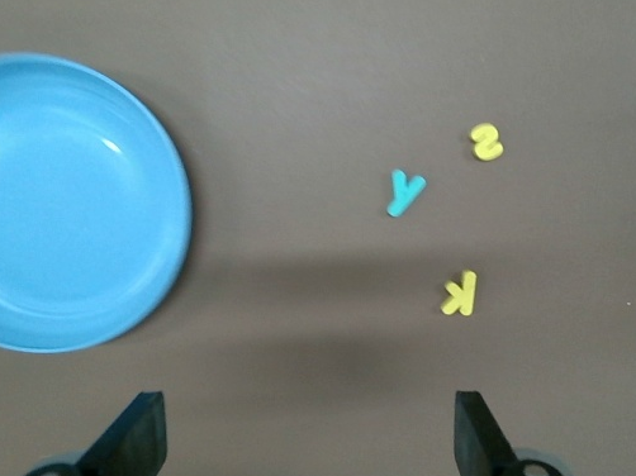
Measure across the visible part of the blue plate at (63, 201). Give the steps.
Physical size ~ 19.4 cm
Edge pixels: (62, 60), (62, 351)
Apparent size = 351 - 60 = 291 px
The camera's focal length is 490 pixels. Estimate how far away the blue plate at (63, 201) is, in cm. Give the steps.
Depth = focal length * physical size / apparent size = 490 * 19.4 / 291 = 32.7 cm
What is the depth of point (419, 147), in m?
0.35
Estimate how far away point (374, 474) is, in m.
0.38
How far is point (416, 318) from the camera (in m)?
0.37
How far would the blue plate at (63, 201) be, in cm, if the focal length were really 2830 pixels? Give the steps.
Depth = focal length * physical size / apparent size = 2830 * 19.4 / 291 = 188.7 cm
